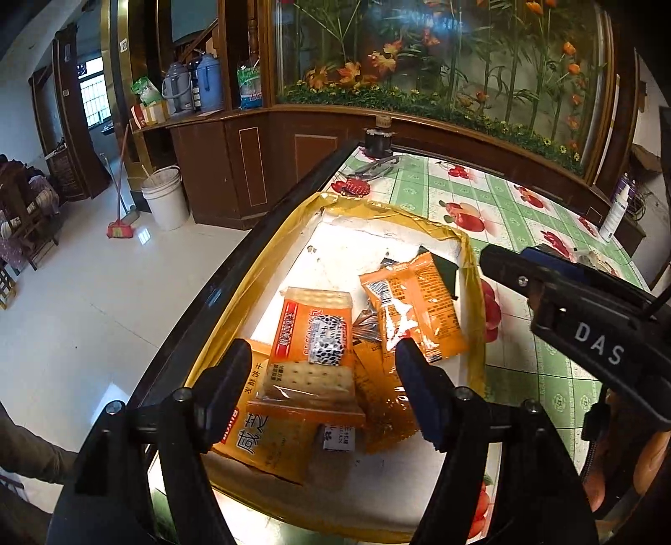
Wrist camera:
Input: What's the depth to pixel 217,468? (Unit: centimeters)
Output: About 12 cm.
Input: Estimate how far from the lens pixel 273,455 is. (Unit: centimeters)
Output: Estimated at 13 cm.
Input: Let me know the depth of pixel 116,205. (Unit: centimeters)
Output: Maybe 196 cm.
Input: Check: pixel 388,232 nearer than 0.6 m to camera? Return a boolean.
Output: true
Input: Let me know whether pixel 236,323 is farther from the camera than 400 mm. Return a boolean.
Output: false
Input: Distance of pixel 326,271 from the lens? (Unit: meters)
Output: Its depth is about 0.26 m.
